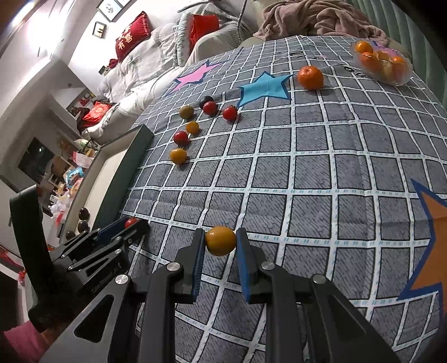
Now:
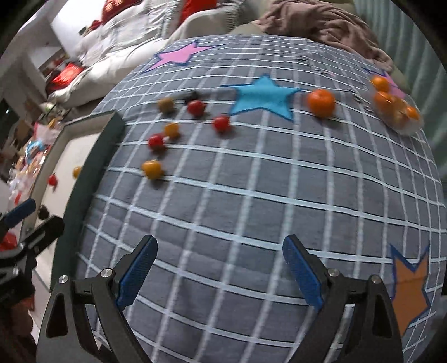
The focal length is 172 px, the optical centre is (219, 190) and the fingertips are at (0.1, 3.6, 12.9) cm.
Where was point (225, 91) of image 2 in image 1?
[232, 91]
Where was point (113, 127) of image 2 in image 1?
[143, 136]
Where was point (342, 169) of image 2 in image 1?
[338, 121]
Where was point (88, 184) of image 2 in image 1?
[124, 182]
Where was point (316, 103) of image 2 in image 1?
[304, 78]
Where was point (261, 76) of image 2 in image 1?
[262, 74]
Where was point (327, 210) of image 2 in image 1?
[329, 154]
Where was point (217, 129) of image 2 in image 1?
[227, 118]
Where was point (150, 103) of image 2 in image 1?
[174, 114]
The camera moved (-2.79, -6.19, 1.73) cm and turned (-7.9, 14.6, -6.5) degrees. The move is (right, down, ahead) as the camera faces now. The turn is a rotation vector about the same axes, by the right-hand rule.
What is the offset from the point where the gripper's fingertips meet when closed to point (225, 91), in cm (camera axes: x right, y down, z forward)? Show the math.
Same point in image 1: (232, 91)
Lens distortion: too large to triangulate
Depth ≈ 21.7 cm
Right of the camera ≈ 0.8 cm
Down from the camera ≈ -14.3 cm
From the fingertips = (right, down, depth) − fingertips = (0.8, -14.3, 21.7) − (0.1, 3.6, 12.9) = (0.7, -17.9, 8.8) cm
Would the fingertips close on that exact spot? no
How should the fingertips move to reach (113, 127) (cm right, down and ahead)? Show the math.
Same point in image 1: (143, 136)
Lens distortion: too large to triangulate
Depth ≈ 22.5 cm
Right of the camera ≈ -17.0 cm
Down from the camera ≈ -10.3 cm
From the fingertips = (right, down, depth) − fingertips = (-17.0, -10.3, 22.5) − (0.1, 3.6, 12.9) = (-17.1, -13.9, 9.6) cm
Would the fingertips close on that exact spot? no
